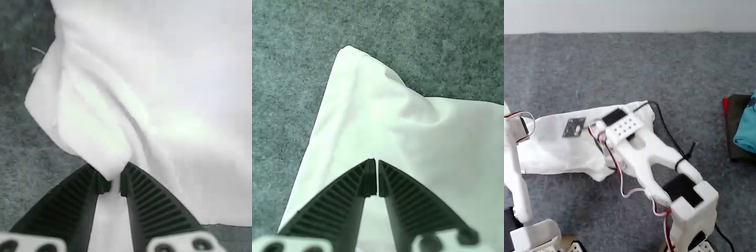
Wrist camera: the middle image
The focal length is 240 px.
From where this photo was taken, how far away is the point at <310, 12>? [centimetres] Number only. -> 18.5
Would you say the shirt seen at <443, 146> is behind the point at <343, 188>, depth-wise, from the camera's view? Return a boolean. -> True
What depth would a depth sensor at the camera report for the point at <387, 44>? [centimetres] Number only. -> 18.2
Distance from camera to the point at <281, 185>: does it exceed 40 cm? Return a boolean. -> False
Depth reading at the point at <315, 153>? [centimetres] Number only. -> 18.2
Find the depth of the point at <348, 99>. [centimetres] Number only. -> 18.1
Distance of the point at <387, 115> from the lens? [centimetres] Number only. -> 17.7
how far between the shirt seen at <443, 146> and the point at <348, 99>
[centimetres] Number only. -> 8.1
